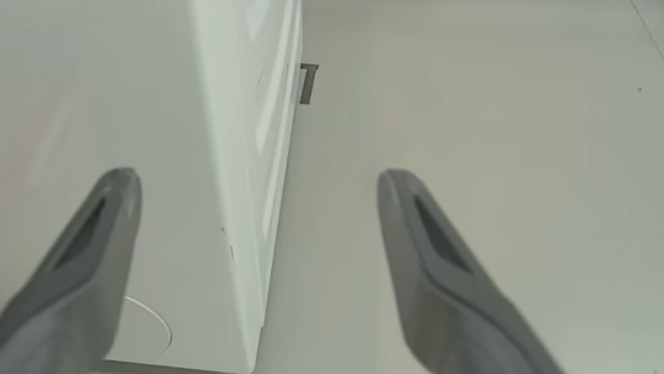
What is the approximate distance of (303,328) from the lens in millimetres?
481

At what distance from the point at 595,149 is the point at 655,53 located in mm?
211

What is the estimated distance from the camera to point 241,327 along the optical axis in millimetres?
389

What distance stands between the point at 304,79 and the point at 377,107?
0.321 ft

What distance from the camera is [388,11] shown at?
0.840m

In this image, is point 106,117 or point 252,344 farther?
point 252,344

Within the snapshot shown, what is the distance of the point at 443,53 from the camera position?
2.513 ft

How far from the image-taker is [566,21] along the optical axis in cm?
82.2

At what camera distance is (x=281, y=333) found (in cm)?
47.7

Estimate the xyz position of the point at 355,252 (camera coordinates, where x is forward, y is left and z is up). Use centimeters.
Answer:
(54.0, -1.8, -5.7)

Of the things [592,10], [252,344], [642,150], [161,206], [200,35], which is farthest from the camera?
[592,10]

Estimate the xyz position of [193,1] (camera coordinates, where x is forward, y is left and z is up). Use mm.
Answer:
(230, 55, 73)

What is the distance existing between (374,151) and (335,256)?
14.5 cm

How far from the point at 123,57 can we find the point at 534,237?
1.378 feet

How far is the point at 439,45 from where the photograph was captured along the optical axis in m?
0.782

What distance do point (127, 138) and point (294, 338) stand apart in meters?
0.252

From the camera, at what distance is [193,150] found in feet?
0.929

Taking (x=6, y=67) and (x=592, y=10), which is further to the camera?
(x=592, y=10)

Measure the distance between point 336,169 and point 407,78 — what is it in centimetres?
17.6

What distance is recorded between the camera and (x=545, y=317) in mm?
498

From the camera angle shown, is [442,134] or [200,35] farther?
[442,134]

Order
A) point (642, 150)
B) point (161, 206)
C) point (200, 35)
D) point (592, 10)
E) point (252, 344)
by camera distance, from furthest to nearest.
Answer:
point (592, 10) > point (642, 150) > point (252, 344) > point (161, 206) > point (200, 35)

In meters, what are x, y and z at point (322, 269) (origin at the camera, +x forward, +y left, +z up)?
(0.524, 0.010, -0.070)
